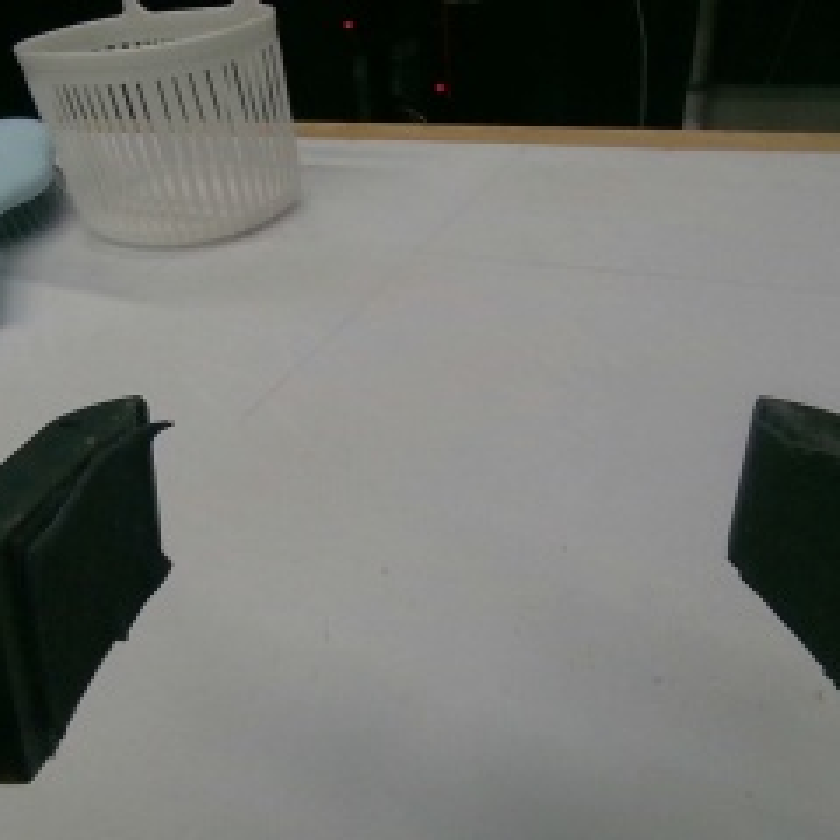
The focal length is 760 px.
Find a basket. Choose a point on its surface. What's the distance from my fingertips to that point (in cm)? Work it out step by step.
Where the fingertips would meet: at (443, 463), depth ≈ 11.2 cm
Basket: at (155, 82), depth ≈ 32.5 cm
Ahead = object depth - fingertip depth = 32.5 - 11.2 = 21.3 cm
Right of the fingertips ≈ -10.7 cm
Down from the fingertips ≈ -15.1 cm
Straight-line distance = √(ahead² + right² + down²) = √(21.3² + (-10.7)² + (-15.1)²) = 28.2 cm
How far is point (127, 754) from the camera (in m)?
0.160
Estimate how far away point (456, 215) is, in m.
0.371
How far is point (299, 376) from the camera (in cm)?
27.1
